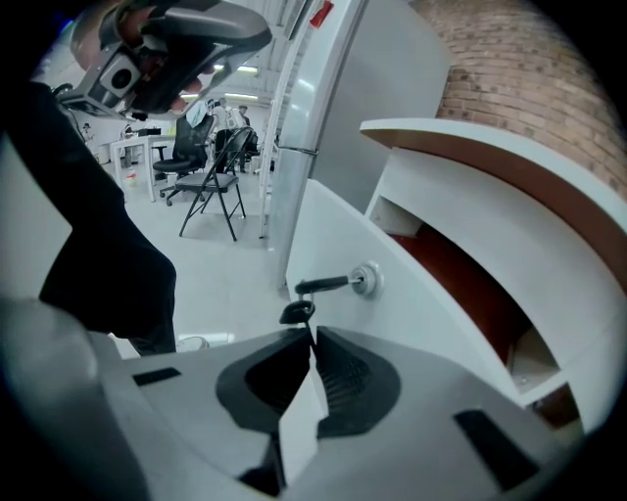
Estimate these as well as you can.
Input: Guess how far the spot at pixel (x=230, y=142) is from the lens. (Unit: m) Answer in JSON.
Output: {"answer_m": 0.67}
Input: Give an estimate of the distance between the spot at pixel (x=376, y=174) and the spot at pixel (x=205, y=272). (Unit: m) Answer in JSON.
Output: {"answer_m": 1.02}
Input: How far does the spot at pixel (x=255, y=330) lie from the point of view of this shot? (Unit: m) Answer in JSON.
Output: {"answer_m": 0.59}
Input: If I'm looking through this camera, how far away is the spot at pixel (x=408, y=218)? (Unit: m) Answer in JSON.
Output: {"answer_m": 0.24}
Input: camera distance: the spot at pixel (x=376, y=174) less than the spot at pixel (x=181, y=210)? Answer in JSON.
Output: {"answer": true}
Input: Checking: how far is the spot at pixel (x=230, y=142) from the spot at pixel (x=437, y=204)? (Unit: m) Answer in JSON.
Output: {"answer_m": 1.00}
